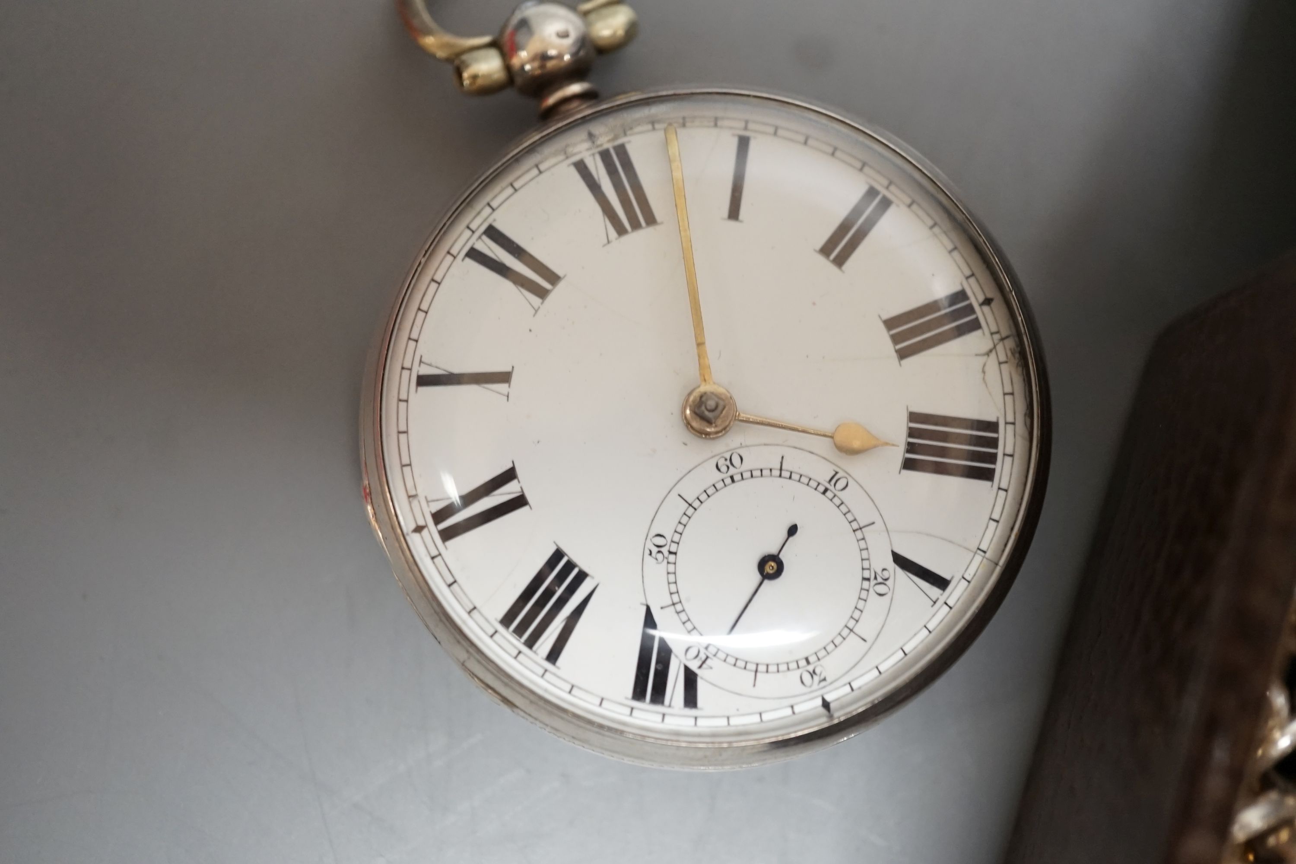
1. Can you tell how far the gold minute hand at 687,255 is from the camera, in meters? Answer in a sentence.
The distance between the lens and the gold minute hand at 687,255 is 0.075 metres.
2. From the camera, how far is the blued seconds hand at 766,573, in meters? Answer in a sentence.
The blued seconds hand at 766,573 sits 0.075 metres from the camera.
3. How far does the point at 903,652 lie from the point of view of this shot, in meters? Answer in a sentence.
The point at 903,652 has a depth from the camera of 0.075 metres.
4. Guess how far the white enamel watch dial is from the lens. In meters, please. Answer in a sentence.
The white enamel watch dial sits 0.075 metres from the camera.
